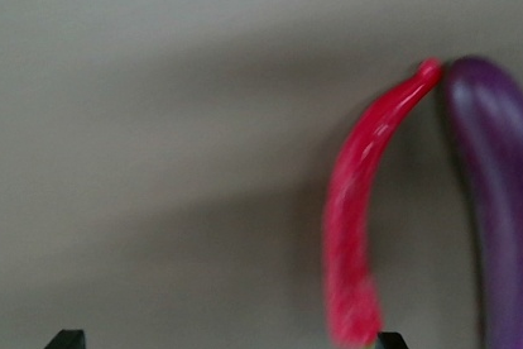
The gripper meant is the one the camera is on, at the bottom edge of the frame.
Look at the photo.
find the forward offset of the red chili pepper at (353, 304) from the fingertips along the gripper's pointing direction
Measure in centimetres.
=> Still 9.8 centimetres.
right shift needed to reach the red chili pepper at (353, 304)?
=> yes
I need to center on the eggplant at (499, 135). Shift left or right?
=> Easy: right.
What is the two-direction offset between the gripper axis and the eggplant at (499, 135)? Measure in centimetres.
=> The alignment correction needed for the eggplant at (499, 135) in the end effector's frame is 11.6 centimetres to the right and 6.7 centimetres up.
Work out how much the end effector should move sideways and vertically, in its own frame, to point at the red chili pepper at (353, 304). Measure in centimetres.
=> It's 5.9 centimetres to the right and 2.6 centimetres down in the gripper's frame.
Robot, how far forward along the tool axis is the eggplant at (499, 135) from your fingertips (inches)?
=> Approx. 2.4 inches.
